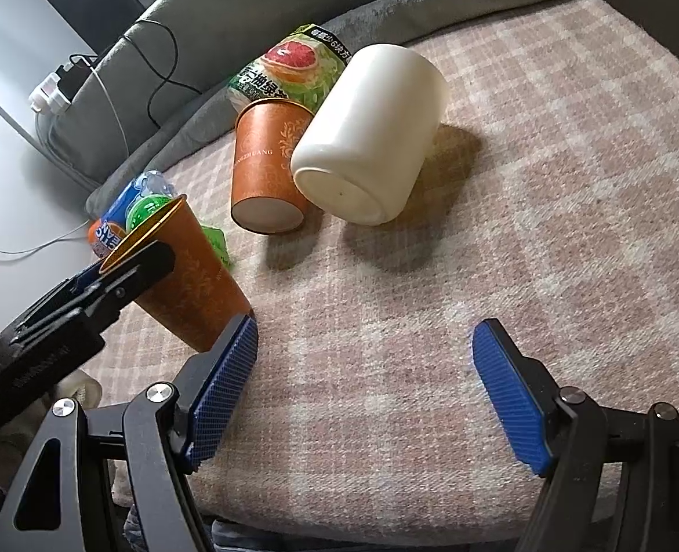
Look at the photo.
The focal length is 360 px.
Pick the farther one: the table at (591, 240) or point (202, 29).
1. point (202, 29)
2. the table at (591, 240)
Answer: 1
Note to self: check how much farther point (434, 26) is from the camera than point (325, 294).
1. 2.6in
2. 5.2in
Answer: 1
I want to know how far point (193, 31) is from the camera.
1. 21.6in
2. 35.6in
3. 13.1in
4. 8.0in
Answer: 3
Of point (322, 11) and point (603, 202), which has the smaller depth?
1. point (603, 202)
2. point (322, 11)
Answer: 1
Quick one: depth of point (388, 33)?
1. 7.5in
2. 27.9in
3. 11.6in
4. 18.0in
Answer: 3
